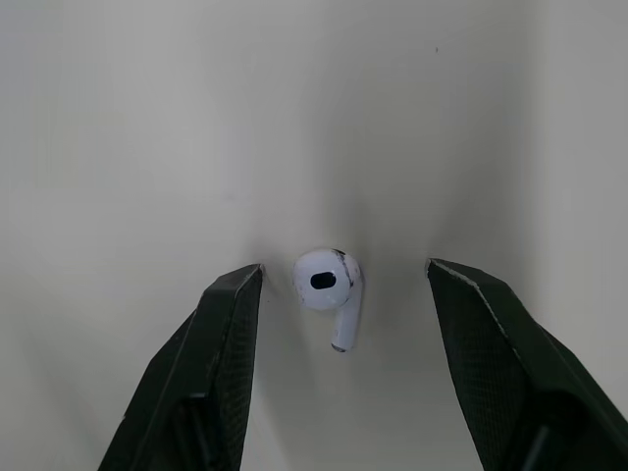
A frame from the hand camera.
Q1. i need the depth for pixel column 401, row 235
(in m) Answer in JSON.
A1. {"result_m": 0.106}

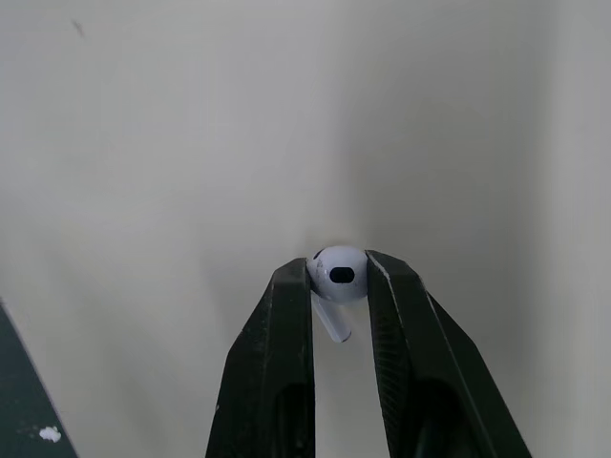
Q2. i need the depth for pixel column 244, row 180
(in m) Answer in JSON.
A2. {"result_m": 0.115}

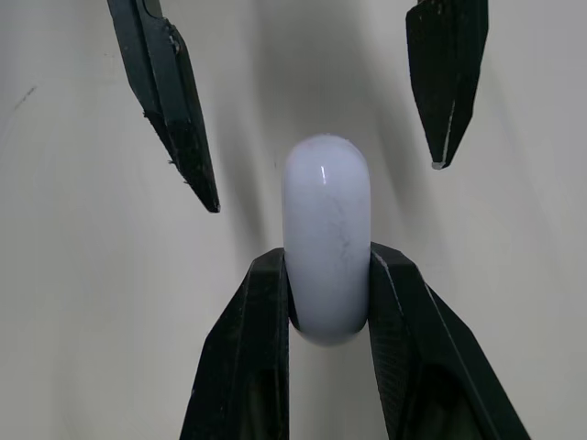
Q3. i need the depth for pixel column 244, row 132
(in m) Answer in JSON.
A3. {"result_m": 0.189}

